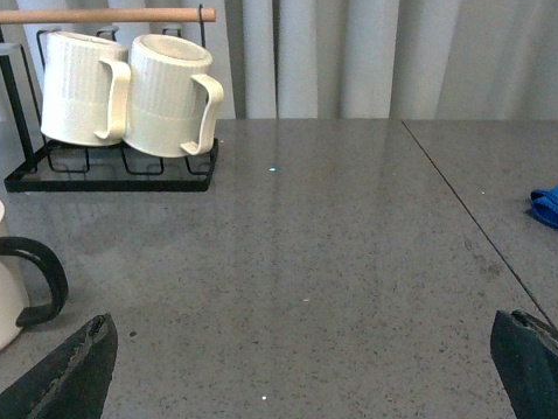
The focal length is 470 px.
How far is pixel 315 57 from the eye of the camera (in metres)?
0.691

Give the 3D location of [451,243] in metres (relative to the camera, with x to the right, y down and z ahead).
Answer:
(0.151, 0.030, 0.418)

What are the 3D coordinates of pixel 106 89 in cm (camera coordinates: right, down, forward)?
(-16.5, -11.5, 43.7)

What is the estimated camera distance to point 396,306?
34.2cm

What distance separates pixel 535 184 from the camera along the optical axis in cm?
52.5

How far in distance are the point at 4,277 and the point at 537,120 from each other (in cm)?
73.8

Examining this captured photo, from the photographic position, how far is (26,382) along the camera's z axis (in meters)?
0.072

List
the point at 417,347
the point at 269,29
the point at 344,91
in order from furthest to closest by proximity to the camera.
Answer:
1. the point at 344,91
2. the point at 269,29
3. the point at 417,347

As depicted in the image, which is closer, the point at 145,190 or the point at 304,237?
the point at 304,237

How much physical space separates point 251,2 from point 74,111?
0.323 metres

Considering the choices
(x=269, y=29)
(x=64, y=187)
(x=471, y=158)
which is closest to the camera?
(x=64, y=187)

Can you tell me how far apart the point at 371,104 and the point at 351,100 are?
3.1 centimetres

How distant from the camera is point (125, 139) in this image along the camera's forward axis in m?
0.454

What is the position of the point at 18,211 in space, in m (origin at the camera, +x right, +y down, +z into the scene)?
(-0.267, 0.002, 0.458)

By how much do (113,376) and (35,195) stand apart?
293 mm

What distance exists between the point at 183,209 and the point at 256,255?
0.111 m

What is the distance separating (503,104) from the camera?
2.437 ft

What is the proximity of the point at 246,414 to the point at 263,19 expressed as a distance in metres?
0.554

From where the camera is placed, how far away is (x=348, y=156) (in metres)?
0.594

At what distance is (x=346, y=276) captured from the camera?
37.2cm

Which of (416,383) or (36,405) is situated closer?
(36,405)

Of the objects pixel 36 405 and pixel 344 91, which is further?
pixel 344 91

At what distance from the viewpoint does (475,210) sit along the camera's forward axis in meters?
0.471
